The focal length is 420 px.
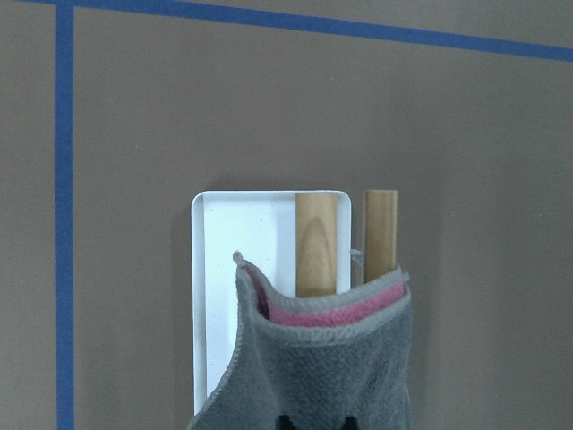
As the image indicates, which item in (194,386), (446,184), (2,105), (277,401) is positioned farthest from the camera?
(446,184)

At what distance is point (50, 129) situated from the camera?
24.9 cm

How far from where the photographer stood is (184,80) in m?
0.263

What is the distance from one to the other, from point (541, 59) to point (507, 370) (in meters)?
0.242

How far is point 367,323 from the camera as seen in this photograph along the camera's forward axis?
0.337ft

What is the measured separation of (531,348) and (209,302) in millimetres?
257

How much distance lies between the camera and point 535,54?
0.315 metres

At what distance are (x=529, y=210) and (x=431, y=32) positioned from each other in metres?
0.155

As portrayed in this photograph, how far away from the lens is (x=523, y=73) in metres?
0.314

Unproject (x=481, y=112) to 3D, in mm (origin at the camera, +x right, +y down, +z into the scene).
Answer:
(144, -78, 308)

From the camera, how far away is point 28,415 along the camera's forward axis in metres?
0.255

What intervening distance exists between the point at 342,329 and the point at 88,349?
0.218 meters

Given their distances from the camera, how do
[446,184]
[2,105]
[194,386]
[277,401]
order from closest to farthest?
[277,401], [2,105], [194,386], [446,184]

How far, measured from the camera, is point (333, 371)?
0.341 feet

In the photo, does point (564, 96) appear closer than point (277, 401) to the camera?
No

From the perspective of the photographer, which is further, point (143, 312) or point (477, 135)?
point (477, 135)

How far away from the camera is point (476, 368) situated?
1.055ft

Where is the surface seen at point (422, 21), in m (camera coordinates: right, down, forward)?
(0.096, -0.138, 0.294)

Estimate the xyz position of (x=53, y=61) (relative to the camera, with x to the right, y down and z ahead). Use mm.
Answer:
(-139, -93, 247)

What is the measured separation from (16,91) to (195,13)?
0.382 ft

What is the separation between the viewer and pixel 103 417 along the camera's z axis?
0.869 ft

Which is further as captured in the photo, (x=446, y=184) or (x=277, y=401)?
(x=446, y=184)

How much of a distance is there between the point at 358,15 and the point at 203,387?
271 millimetres
